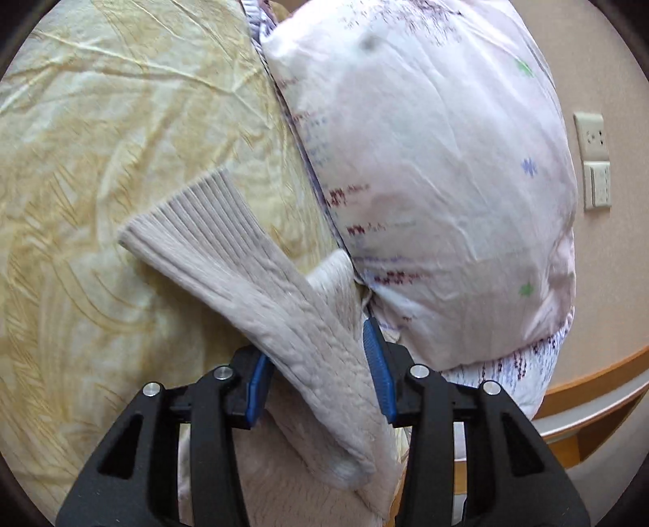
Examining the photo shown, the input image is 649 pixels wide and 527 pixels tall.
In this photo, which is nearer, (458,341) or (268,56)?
(268,56)

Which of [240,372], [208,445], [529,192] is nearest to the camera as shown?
[208,445]

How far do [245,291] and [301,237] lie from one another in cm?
10.5

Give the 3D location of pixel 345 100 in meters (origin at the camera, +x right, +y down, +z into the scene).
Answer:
(0.018, -0.130, 0.166)

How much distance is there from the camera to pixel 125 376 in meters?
0.063

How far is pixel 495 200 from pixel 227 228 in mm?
204

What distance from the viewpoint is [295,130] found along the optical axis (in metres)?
0.212

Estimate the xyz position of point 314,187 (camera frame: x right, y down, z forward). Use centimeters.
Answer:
(-0.9, -7.7, 23.8)

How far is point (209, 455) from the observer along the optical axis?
4.3 centimetres

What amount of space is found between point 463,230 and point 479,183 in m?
0.045

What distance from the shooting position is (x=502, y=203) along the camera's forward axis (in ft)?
0.556

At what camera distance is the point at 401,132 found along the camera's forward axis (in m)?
0.167

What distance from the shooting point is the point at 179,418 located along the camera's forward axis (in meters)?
0.062

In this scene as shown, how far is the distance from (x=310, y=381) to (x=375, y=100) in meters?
0.196

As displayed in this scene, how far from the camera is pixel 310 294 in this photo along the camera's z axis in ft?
0.506

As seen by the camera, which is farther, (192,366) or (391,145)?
(391,145)

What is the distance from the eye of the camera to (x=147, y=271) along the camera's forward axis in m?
0.081

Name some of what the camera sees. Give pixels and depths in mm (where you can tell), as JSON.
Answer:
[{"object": "yellow bedspread", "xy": [101, 121]}, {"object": "pink pillow", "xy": [425, 182], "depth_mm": 180}]
